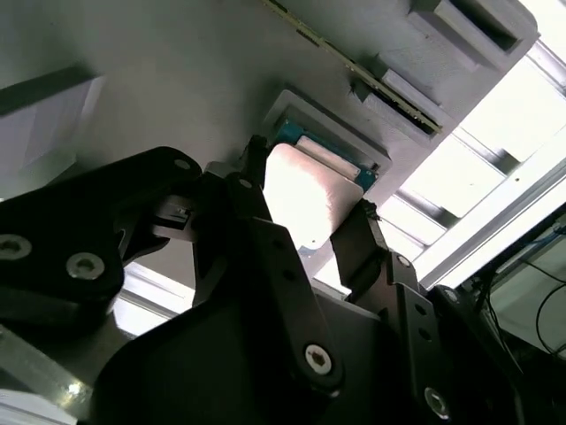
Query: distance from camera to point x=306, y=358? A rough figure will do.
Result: around 6 centimetres
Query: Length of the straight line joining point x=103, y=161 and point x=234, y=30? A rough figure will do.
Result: around 9 centimetres
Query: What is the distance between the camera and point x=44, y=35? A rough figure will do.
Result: around 14 centimetres
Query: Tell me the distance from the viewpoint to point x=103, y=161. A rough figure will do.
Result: around 17 centimetres
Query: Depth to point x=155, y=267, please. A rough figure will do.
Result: around 21 centimetres
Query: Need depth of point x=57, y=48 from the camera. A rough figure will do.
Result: around 15 centimetres
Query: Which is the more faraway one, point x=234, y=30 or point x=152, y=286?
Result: point x=152, y=286
